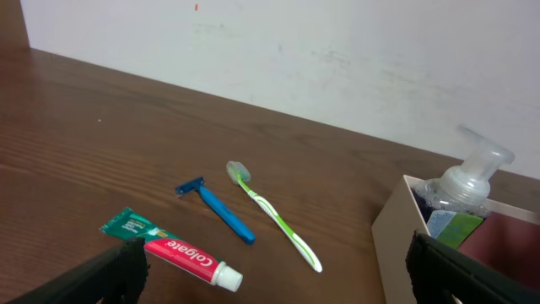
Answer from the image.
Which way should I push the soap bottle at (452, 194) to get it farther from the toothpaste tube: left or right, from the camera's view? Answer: Right.
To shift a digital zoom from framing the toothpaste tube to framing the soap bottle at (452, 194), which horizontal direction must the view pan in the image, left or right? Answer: Right.
